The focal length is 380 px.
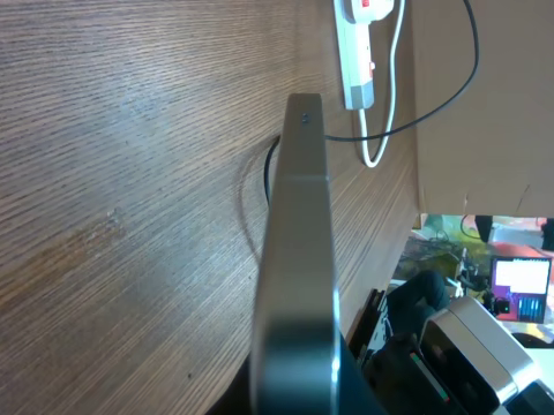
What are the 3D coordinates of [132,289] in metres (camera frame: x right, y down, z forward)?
(-0.081, 0.046, 0.215)

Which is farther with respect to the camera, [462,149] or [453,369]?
[462,149]

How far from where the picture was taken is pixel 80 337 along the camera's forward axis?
0.19m

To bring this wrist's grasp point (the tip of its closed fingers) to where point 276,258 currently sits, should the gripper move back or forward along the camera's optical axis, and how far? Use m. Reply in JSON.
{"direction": "back", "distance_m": 0.024}

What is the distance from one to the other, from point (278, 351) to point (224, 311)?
236mm

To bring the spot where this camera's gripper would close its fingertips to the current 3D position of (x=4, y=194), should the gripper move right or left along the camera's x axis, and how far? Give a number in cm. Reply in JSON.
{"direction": "left", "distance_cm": 11.7}

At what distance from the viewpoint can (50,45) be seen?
0.563 feet

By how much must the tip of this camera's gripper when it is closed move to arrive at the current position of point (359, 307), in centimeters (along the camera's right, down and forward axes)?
(12.1, 11.8, 46.9)

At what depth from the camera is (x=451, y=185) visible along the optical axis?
0.84 meters

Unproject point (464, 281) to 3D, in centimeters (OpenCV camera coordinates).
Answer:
(118.6, 47.1, 228.1)

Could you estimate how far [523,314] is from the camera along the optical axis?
7.203 feet

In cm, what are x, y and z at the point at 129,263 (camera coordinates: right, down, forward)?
(-8.1, 3.1, 21.3)

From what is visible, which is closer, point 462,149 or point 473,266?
point 462,149

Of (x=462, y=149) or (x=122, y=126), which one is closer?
(x=122, y=126)

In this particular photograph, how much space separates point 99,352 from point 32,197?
0.284ft

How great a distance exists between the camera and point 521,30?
0.64 meters

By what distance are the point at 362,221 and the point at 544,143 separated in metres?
0.46

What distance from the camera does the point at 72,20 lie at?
0.18 metres

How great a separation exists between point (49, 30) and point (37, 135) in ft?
0.15

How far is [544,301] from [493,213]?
179.1 cm

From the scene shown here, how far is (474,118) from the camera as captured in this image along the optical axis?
744 millimetres

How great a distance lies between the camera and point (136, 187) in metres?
0.21

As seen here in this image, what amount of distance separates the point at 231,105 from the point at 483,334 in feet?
0.71

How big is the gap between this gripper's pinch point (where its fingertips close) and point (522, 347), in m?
0.11

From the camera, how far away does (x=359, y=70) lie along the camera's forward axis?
0.43m

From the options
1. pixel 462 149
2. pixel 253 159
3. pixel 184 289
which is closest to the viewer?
pixel 184 289

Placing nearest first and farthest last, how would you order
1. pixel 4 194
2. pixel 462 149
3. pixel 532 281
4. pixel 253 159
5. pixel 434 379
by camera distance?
pixel 4 194 < pixel 434 379 < pixel 253 159 < pixel 462 149 < pixel 532 281
